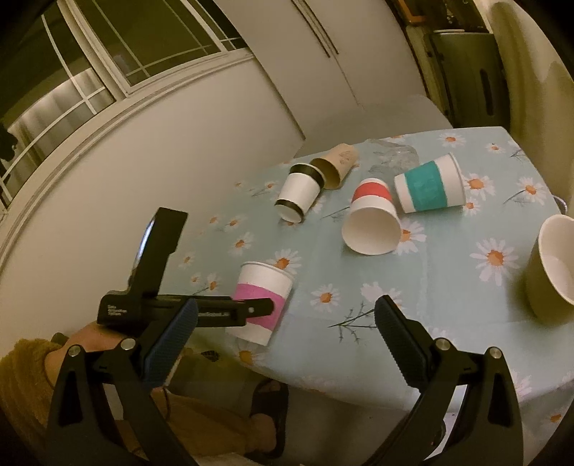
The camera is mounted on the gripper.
What is the Euclidean distance between pixel (125, 184) and pixel (304, 138), in centimeters?
145.7
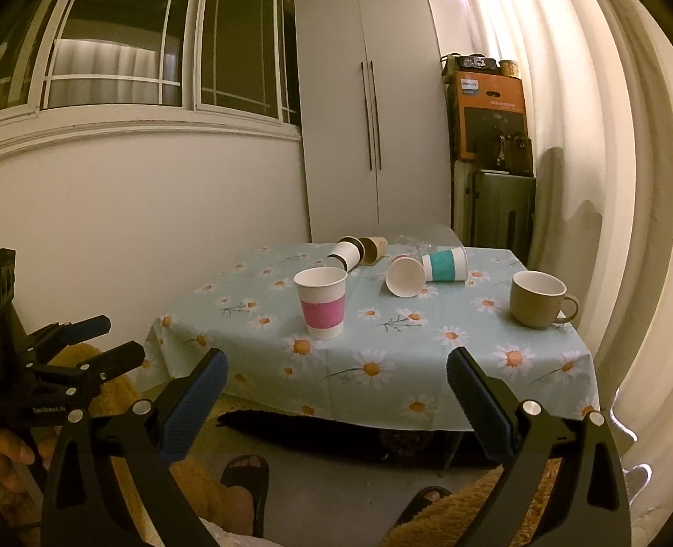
What is the Euclidean distance between pixel (506, 124) and pixel (216, 294), in centimeters?
160.0
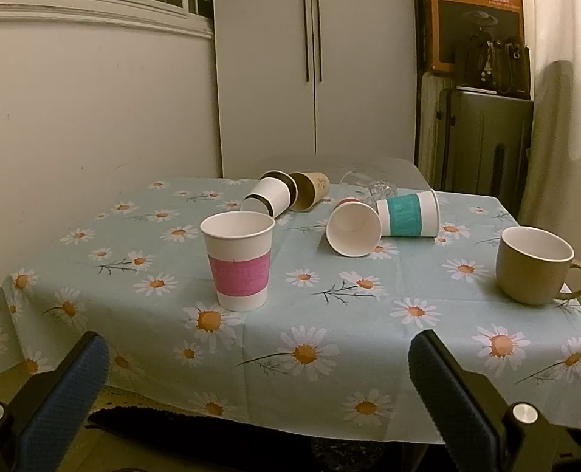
What is the Euclidean distance between pixel (477, 53) and pixel (299, 64), in centimeters?
87.8
